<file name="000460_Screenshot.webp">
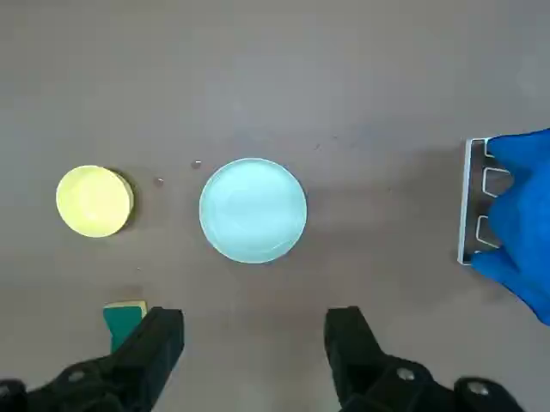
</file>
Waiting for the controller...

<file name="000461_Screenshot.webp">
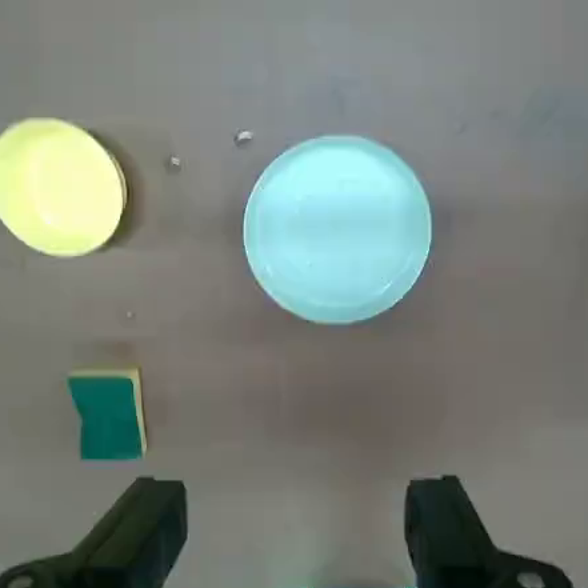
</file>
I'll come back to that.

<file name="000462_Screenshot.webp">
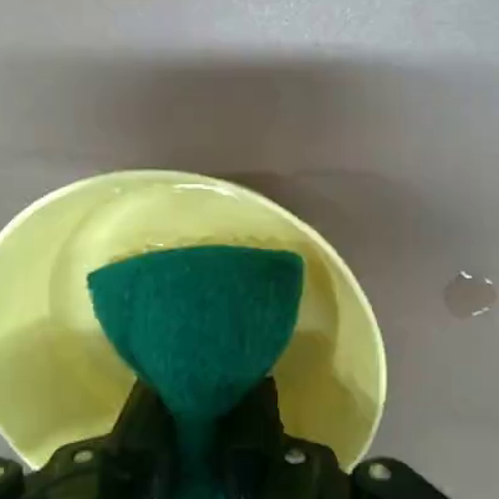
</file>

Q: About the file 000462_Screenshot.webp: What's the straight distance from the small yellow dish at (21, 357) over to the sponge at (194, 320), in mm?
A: 65
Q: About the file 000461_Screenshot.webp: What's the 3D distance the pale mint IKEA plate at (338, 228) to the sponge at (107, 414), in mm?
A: 320
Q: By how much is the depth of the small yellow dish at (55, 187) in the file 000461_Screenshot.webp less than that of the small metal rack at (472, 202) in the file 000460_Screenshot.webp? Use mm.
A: 89
